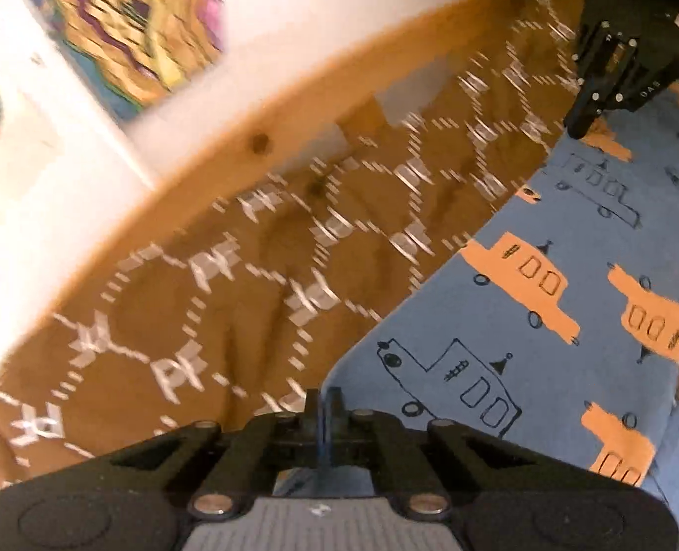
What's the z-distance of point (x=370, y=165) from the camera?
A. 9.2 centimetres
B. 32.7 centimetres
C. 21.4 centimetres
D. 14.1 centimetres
B.

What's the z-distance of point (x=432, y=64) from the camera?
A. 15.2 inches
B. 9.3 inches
A.

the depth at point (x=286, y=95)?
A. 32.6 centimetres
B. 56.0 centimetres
A.

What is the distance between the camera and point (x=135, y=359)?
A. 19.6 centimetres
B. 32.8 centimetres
A.

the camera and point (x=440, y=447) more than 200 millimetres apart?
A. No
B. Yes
A.

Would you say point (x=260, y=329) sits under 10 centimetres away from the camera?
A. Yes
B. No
B.

